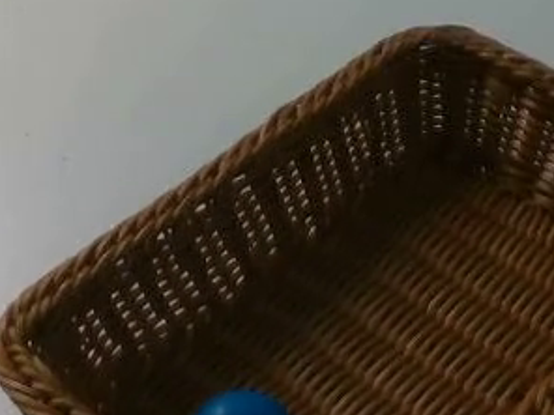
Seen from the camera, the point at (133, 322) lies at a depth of 19.7 inches.
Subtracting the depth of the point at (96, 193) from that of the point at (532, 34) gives 3.6 inches.
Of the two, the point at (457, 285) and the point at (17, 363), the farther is the point at (457, 285).
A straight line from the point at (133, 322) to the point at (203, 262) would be 1.7 inches long.
